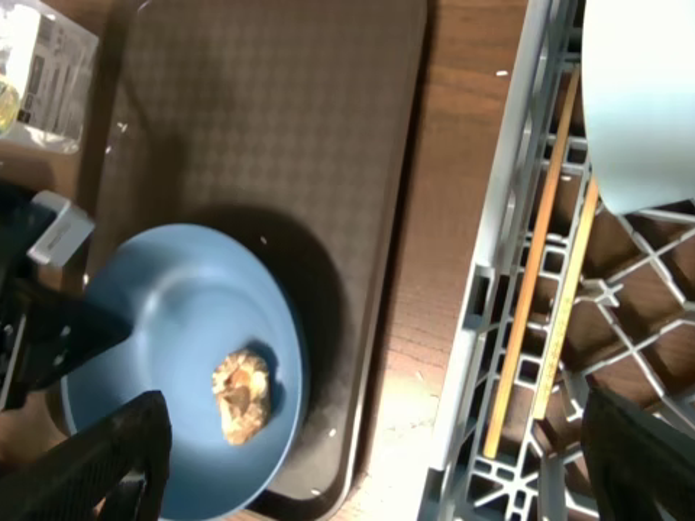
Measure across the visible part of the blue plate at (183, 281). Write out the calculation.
True span ≈ 19.3 cm
Edge pixels: (93, 278), (284, 457)
Span in pixels = √((284 − 93)² + (457 − 278)²) = 262 px
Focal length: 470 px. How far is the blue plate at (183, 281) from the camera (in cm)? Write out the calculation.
Distance = focal length × true span / span in pixels = 470 × 19.3 / 262 = 34.6 cm
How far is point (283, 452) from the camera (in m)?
0.309
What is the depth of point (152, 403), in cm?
9.2
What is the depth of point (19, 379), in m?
0.281
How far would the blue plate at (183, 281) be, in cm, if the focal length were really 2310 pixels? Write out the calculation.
Distance = focal length × true span / span in pixels = 2310 × 19.3 / 262 = 170.2 cm
